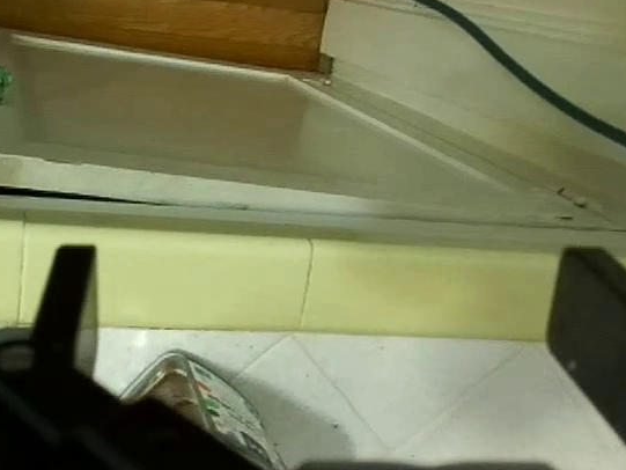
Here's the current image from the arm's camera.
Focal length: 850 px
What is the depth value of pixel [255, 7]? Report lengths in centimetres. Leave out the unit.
129.3
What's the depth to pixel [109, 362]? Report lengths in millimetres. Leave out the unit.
450
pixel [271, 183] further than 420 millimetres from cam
Yes.
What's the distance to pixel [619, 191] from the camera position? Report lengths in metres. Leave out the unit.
0.749
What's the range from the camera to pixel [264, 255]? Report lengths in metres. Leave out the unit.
0.455
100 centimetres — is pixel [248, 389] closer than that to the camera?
Yes.
